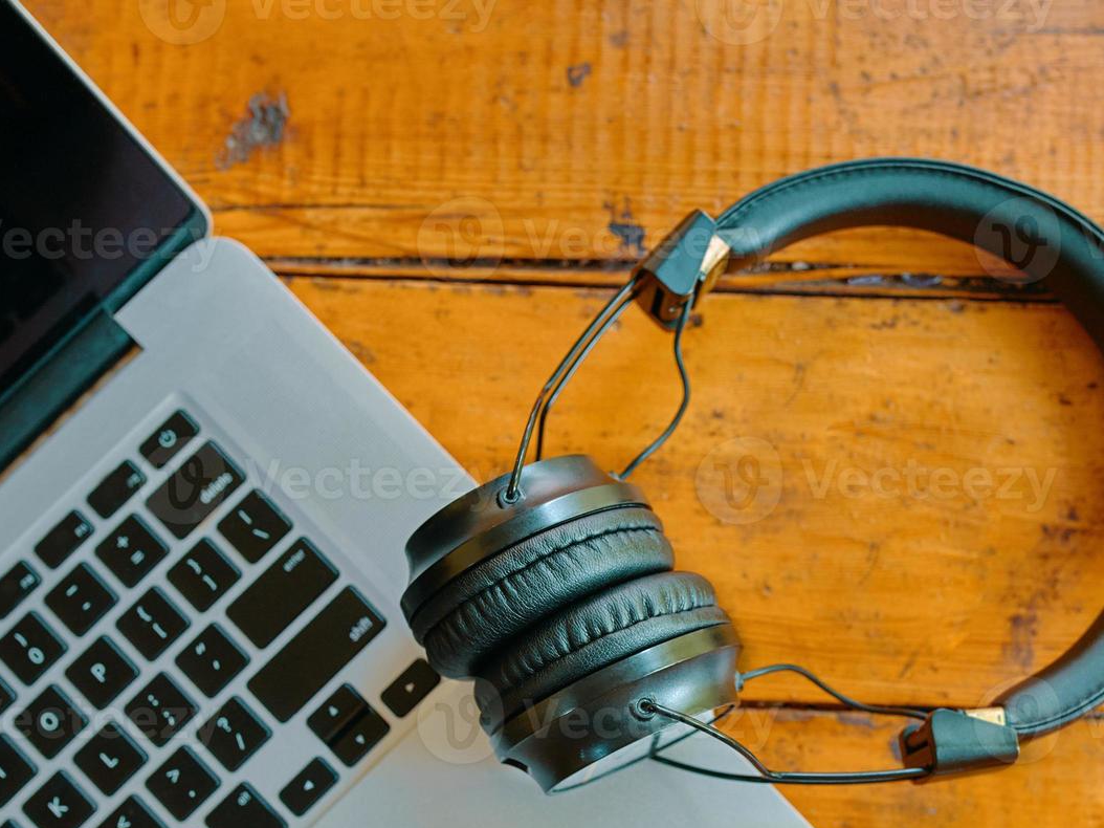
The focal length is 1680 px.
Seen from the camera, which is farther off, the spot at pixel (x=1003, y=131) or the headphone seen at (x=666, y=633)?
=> It's the spot at pixel (x=1003, y=131).
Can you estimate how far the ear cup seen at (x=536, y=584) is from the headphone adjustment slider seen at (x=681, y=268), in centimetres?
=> It's about 10.1 centimetres.
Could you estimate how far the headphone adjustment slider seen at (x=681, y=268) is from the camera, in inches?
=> It's about 17.8 inches away.
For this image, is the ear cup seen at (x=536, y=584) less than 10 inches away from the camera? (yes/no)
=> No
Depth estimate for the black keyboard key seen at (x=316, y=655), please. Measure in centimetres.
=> Somewhere near 44.8 centimetres.
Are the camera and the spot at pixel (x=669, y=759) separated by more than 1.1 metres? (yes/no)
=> No
